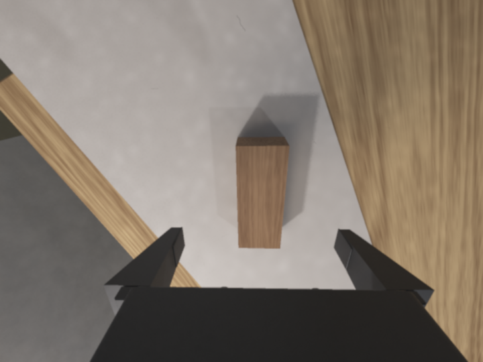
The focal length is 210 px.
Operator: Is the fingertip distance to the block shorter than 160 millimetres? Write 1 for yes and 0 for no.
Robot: 1
